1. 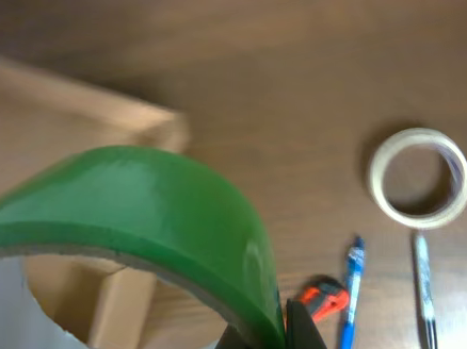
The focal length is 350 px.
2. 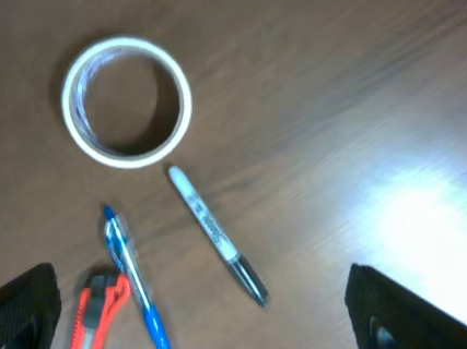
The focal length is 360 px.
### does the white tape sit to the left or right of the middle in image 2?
left

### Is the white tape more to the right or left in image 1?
right

